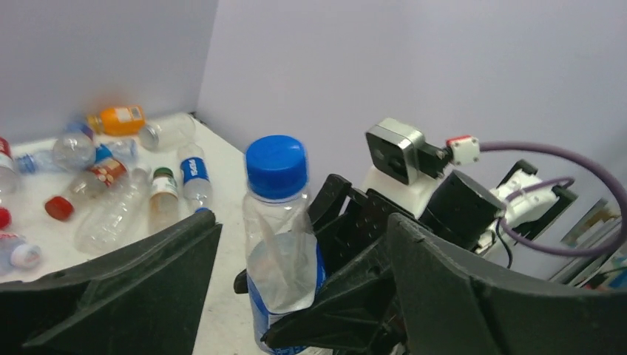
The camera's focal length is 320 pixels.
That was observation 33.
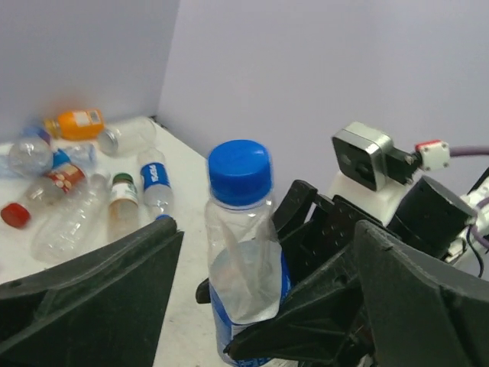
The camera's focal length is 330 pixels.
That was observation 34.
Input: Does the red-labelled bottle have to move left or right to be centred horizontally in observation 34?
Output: right
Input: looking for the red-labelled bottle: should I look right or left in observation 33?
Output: left
